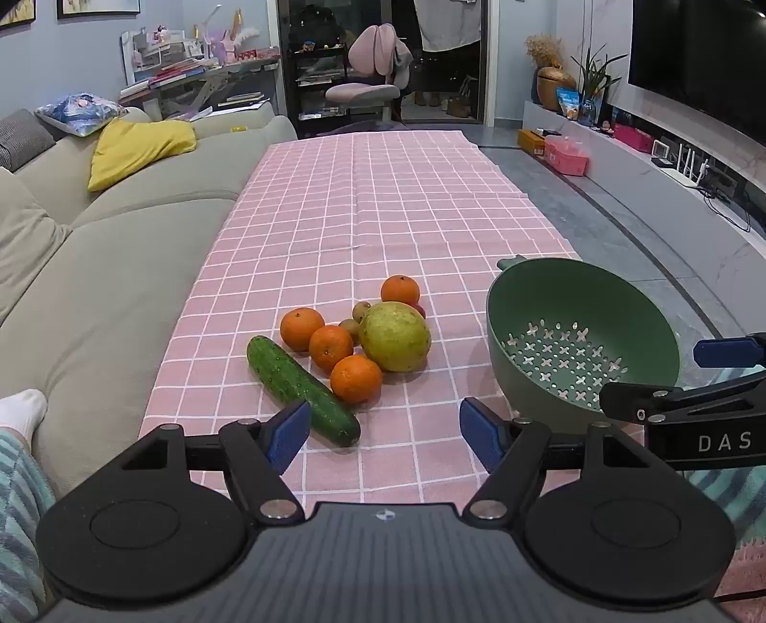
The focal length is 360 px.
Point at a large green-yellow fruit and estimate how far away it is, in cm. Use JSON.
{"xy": [395, 336], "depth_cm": 30.8}
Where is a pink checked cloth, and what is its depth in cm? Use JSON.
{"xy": [331, 215], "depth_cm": 59.3}
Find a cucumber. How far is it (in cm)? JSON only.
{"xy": [277, 371], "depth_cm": 30.5}
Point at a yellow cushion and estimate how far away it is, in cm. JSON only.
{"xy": [129, 145], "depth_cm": 93.5}
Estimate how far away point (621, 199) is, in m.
1.557
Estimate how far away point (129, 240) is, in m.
0.590
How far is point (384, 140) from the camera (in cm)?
94.4
